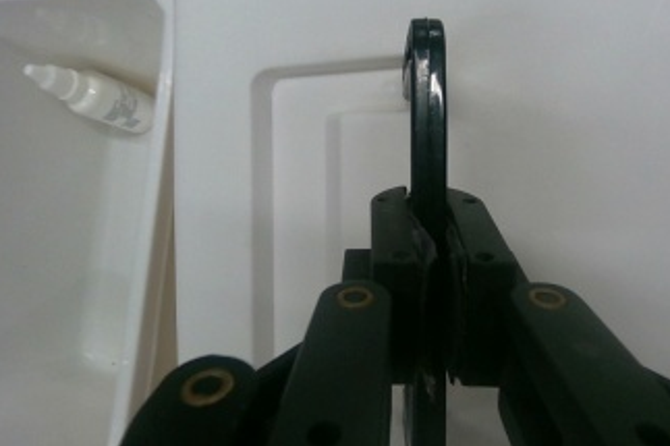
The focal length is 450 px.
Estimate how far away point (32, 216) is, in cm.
30.6
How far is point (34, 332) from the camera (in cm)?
31.5
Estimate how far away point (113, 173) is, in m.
0.345
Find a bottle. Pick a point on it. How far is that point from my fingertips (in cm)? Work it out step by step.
Where the fingertips would meet: at (420, 225), depth ≈ 11.2 cm
Bottle: at (100, 98), depth ≈ 30.0 cm
Forward = object depth - fingertip depth = 30.0 - 11.2 = 18.8 cm
Right of the fingertips ≈ -20.0 cm
Down from the fingertips ≈ -7.4 cm
Straight-line distance = √(forward² + right² + down²) = √(18.8² + (-20.0)² + (-7.4)²) = 28.4 cm
